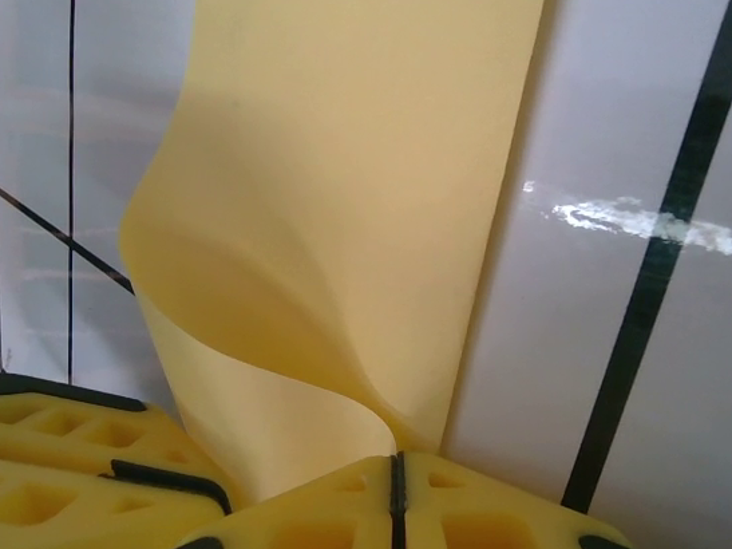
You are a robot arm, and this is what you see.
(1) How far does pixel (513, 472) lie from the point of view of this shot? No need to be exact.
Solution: 3 inches
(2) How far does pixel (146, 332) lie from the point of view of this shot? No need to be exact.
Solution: 7 inches
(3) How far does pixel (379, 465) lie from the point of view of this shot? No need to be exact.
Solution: 3 inches
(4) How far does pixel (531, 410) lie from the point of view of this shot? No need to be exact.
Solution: 3 inches
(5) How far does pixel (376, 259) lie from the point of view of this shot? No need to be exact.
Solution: 4 inches
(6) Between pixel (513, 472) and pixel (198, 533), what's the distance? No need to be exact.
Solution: 2 inches
